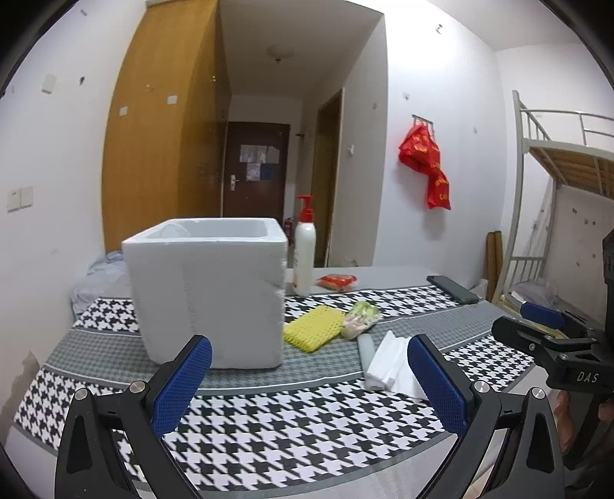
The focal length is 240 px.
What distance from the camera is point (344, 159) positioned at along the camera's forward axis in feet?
6.387

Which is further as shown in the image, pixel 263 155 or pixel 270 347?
pixel 263 155

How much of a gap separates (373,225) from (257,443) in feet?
5.020

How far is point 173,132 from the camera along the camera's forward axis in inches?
41.92

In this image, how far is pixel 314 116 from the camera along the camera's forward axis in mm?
2701

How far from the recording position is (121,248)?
1.195 meters

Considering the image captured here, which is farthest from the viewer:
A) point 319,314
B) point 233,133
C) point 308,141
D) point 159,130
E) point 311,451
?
point 233,133

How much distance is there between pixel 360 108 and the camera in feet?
5.182

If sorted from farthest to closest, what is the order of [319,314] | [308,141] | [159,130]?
[308,141], [159,130], [319,314]

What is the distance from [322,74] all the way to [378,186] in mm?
2200

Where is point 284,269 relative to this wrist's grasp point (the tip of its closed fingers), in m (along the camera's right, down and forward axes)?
(-0.024, -0.033, 0.107)

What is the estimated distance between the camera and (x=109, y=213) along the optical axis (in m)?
1.096

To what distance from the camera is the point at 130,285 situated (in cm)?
20.0

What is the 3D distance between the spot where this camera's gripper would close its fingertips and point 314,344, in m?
0.195

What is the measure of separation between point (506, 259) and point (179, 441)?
1.670m

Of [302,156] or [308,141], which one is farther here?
[302,156]

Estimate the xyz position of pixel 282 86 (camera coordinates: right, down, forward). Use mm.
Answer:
(-399, -2755, 2822)

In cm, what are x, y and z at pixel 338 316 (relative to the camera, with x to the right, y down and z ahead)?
(4.9, 8.1, 38.4)

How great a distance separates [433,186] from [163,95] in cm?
189.0

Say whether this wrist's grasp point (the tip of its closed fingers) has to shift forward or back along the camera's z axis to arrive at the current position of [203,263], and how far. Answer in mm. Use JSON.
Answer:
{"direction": "forward", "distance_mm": 81}

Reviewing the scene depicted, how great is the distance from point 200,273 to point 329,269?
0.462 metres

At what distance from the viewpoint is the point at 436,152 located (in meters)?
1.295

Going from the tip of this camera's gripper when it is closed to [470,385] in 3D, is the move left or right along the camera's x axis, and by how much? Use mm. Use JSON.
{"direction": "right", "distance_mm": 60}

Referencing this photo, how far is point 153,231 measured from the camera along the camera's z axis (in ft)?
0.809

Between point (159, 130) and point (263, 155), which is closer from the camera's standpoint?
point (159, 130)

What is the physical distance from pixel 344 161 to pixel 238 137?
91.36 inches

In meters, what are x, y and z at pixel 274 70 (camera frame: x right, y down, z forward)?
(-0.443, -2.571, 2.281)
